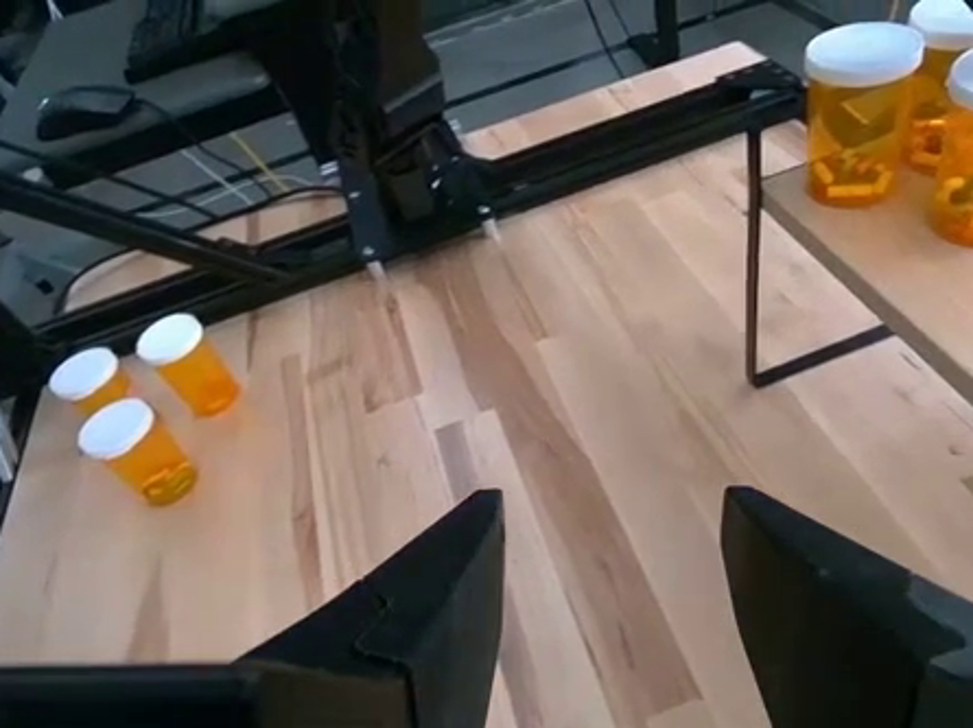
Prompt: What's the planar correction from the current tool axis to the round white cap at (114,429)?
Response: 11.6 inches to the left and 4.8 inches down.

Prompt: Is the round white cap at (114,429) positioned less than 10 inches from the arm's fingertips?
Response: No.

